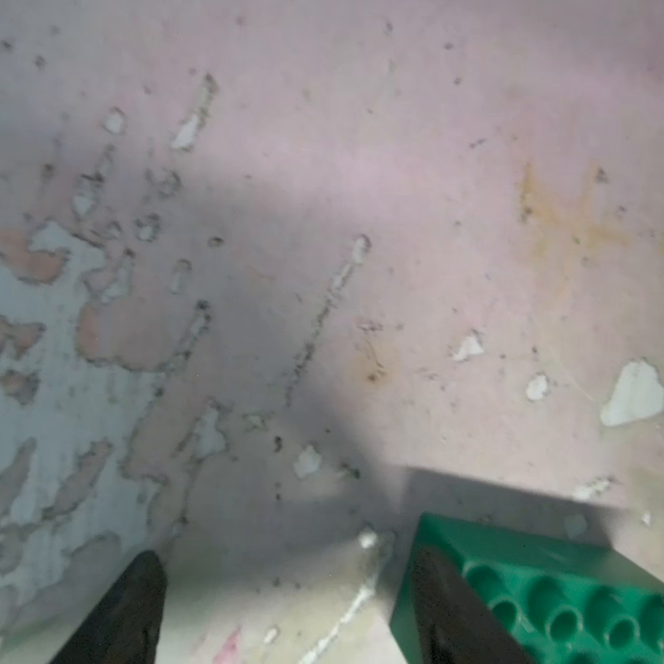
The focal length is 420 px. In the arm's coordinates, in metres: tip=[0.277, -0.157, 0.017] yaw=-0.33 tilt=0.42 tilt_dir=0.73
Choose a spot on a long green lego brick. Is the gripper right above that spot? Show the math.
Long green lego brick: at (573, 600)
Where the gripper would land: (283, 537)
Offset right in the image: about 0.065 m
Offset up in the image: about -0.011 m
Image right, in the arm's axes = (cos(yaw), sin(yaw)) = (cos(-0.33), sin(-0.33)) = (0.946, -0.324)
Image up, in the arm's axes = (-sin(yaw), cos(yaw)) = (0.324, 0.946)
Move = offset right * image right + offset up * image up = 0.065 * (0.946, -0.324) + (-0.011) * (0.324, 0.946) = (0.058, -0.031) m
Target = tip + move = (0.277, -0.157) + (0.058, -0.031) = (0.335, -0.188) m
Distance to move = sqrt(0.058^2 + (-0.031)^2) = 0.066 m
Lined up (within 0.02 m)? 0.066 >= 0.02, so no
